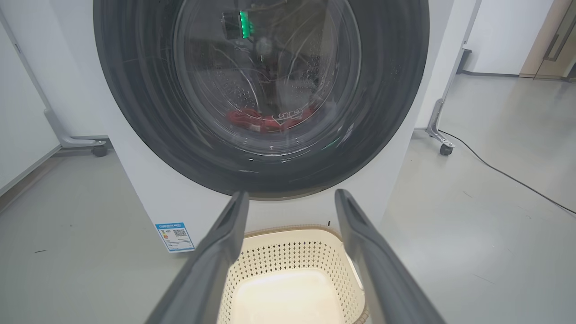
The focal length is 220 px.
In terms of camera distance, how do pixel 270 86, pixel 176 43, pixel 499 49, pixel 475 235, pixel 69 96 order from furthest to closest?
pixel 499 49
pixel 69 96
pixel 475 235
pixel 270 86
pixel 176 43

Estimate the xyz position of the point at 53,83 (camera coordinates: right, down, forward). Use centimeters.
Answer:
(-90.9, -29.3, 80.3)

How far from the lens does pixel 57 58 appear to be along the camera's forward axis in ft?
2.485

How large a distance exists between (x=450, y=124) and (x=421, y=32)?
1.337 meters

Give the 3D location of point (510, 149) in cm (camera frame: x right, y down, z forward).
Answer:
(117.0, -4.6, 108.5)

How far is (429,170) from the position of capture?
914 millimetres

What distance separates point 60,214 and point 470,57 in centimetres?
376.3

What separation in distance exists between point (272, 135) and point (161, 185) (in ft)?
0.775

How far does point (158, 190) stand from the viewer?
0.426 meters

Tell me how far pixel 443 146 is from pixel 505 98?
1537 mm

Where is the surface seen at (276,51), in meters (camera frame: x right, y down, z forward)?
(-0.017, -0.183, 0.375)

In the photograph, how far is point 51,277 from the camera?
19.88 inches

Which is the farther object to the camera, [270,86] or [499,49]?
[499,49]

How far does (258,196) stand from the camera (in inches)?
16.34

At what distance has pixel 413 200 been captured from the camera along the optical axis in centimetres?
76.2

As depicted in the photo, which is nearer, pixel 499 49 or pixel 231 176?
pixel 231 176

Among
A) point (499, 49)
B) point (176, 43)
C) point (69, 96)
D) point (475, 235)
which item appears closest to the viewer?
point (176, 43)

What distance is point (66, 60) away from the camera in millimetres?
763

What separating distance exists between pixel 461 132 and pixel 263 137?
1.348 meters

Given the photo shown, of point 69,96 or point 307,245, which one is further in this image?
point 69,96

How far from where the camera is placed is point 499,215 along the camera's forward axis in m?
0.699

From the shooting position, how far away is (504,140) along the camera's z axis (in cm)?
116.9

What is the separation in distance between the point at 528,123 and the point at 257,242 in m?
1.976
